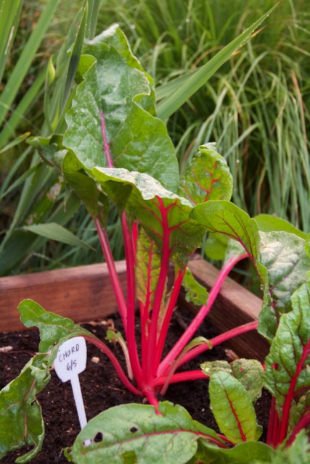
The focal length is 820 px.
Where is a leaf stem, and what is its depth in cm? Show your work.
Pixel: (131, 301)
Edges: (123, 211), (139, 385)
Size in the image = sqrt((139 - 123)^2 + (385 - 211)^2) = 175 px
Real size: about 18.9 cm
Depth = focal length * real size / size in the image = 820 * 18.9 / 175 = 88.6 cm
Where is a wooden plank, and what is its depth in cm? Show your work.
Pixel: (232, 310)
Edges: (197, 256), (263, 359)
Size in the image = sqrt((263 - 197)^2 + (359 - 256)^2) = 122 px
Real size: about 15.1 cm
Depth = focal length * real size / size in the image = 820 * 15.1 / 122 = 101.5 cm
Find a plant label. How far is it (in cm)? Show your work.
Pixel: (71, 371)
Edges: (70, 339), (86, 444)
Size in the image = sqrt((86 - 70)^2 + (444 - 339)^2) = 106 px
Real size: about 10.0 cm
Depth = focal length * real size / size in the image = 820 * 10.0 / 106 = 77.4 cm
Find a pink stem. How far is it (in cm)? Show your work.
Pixel: (157, 297)
Edges: (147, 383), (162, 200)
Size in the image = sqrt((162 - 147)^2 + (383 - 200)^2) = 184 px
Real size: about 19.6 cm
Depth = focal length * real size / size in the image = 820 * 19.6 / 184 = 87.3 cm
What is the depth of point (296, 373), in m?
0.706
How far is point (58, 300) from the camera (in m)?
1.037
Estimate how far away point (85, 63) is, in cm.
89.8
